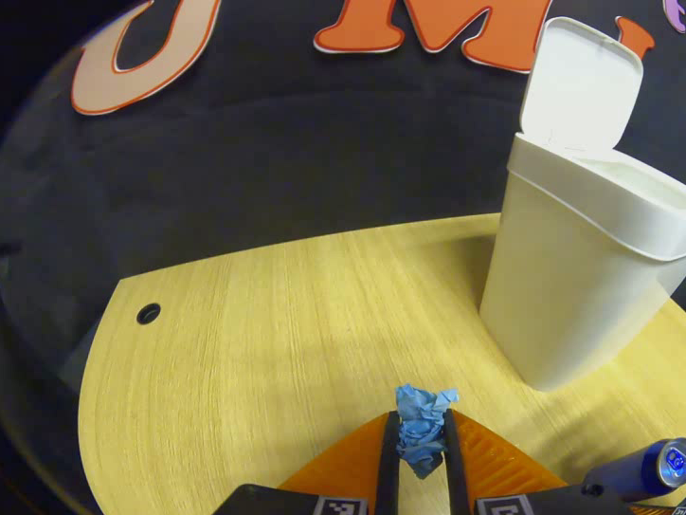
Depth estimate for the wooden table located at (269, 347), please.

32.0 centimetres

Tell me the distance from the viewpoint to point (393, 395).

25.3 centimetres

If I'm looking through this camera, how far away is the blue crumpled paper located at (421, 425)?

11.0 centimetres

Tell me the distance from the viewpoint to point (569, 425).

18.4 centimetres

